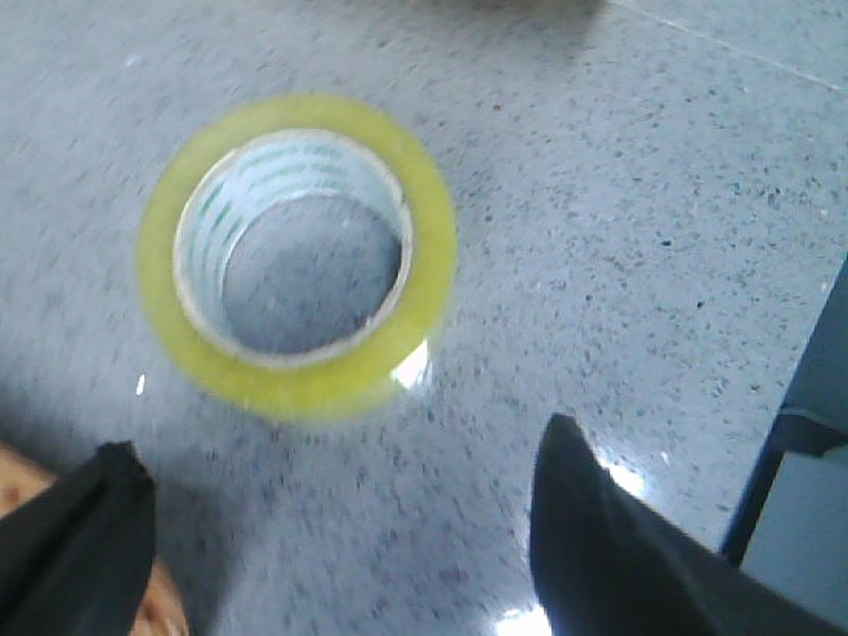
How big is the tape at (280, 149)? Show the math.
Actual size ≈ 11.3 cm
Edge pixels: (249, 409), (345, 99)
Apparent size = sqrt((345 - 249)^2 + (409 - 99)^2) = 325 px
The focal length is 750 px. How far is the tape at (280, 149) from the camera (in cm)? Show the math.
Distance from the camera = focal length * actual size / apparent size = 750 * 11.3 / 325 = 26.1 cm
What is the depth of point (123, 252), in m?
0.315
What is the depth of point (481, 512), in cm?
27.4
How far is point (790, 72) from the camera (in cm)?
29.7
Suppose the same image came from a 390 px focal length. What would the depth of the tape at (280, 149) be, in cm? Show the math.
Distance from the camera = focal length * actual size / apparent size = 390 * 11.3 / 325 = 13.6 cm
